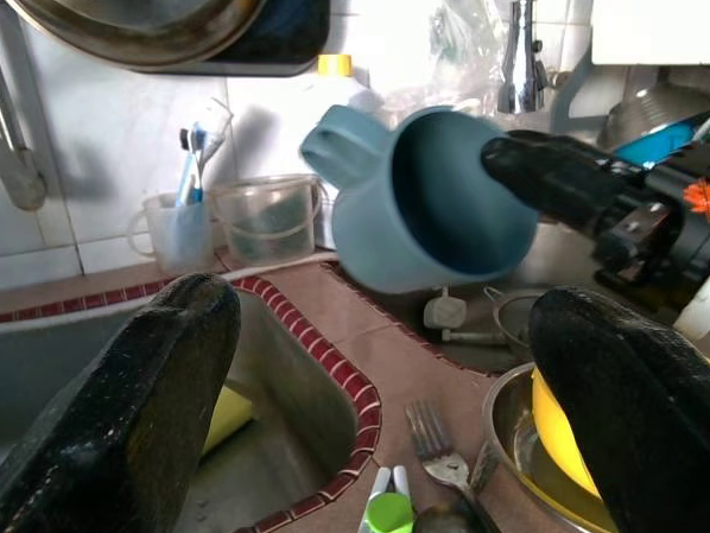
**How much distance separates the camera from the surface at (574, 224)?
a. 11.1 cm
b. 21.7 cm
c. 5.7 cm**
b

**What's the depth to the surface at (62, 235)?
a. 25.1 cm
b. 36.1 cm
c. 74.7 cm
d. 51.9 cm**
d

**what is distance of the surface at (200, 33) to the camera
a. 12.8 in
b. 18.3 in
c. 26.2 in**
b

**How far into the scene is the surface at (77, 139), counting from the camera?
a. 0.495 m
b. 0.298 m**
a

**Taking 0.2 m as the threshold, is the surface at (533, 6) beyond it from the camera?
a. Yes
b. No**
a

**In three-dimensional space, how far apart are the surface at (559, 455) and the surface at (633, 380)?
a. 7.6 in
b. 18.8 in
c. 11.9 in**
a

